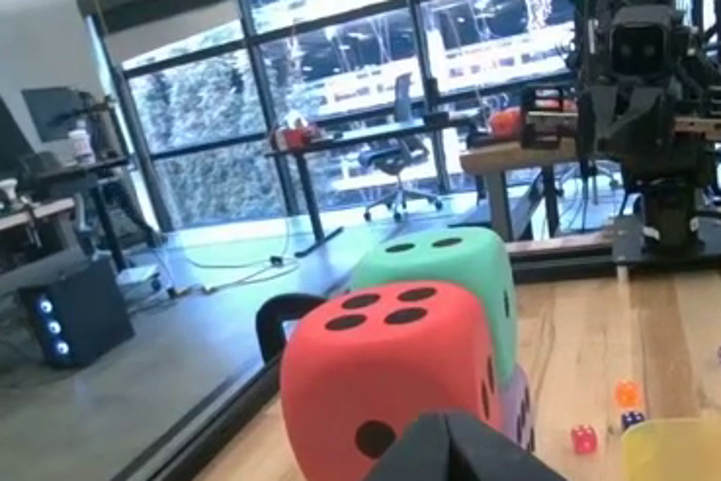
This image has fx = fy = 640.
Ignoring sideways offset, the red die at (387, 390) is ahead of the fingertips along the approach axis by 4.7 in.
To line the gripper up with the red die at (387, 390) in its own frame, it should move 0.5 in left and 1.9 in down.
